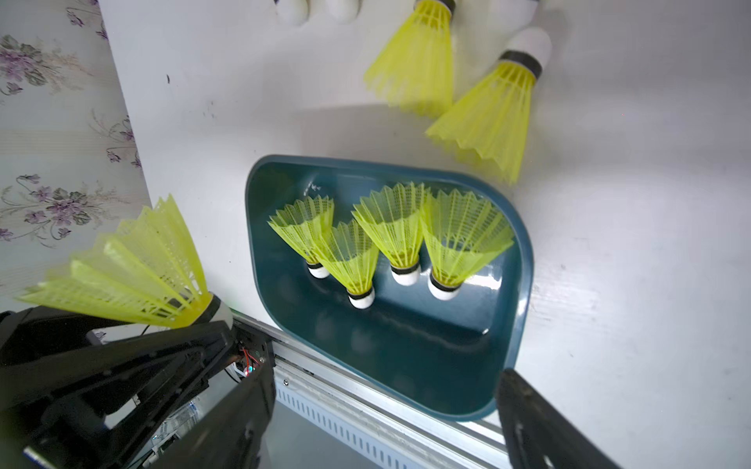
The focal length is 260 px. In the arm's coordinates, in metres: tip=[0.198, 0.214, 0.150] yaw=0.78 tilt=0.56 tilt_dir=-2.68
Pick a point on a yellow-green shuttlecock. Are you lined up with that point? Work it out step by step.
Yellow-green shuttlecock: pixel (481, 129)
Going straight down, the gripper lands at: (455, 273)
Gap right in the picture ≈ 0.008 m
Gap up in the picture ≈ 0.085 m
Picture right, in the arm's axes = (cos(yaw), sin(yaw)) = (cos(0.78), sin(0.78)) = (0.711, 0.703)
Picture up, in the arm's axes = (-sin(yaw), cos(yaw)) = (-0.703, 0.711)
Move = gap right × picture right + gap up × picture up = 0.008 × (0.711, 0.703) + 0.085 × (-0.703, 0.711) = (-0.054, 0.066) m
Goal = tip + move = (0.198, 0.214) + (-0.054, 0.066) = (0.144, 0.280) m
Length of the move = √((-0.054)² + 0.066²) = 0.085 m
Lined up (within 0.02 m)? 0.085 ≥ 0.02, so no
